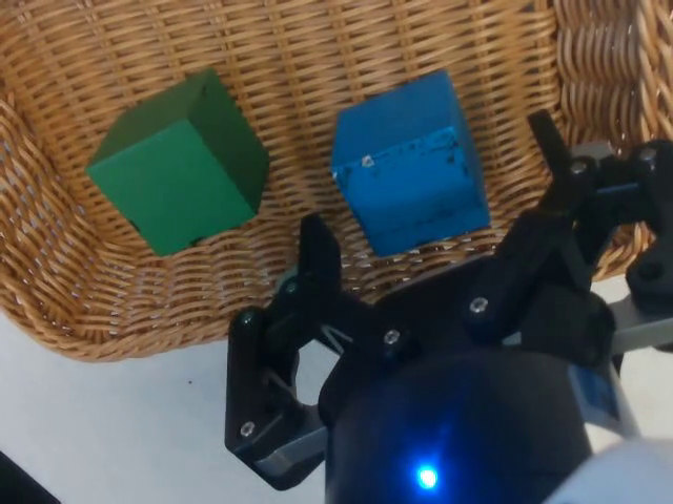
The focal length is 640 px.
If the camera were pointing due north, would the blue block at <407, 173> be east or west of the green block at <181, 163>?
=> east
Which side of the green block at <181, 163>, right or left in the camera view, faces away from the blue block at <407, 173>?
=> left
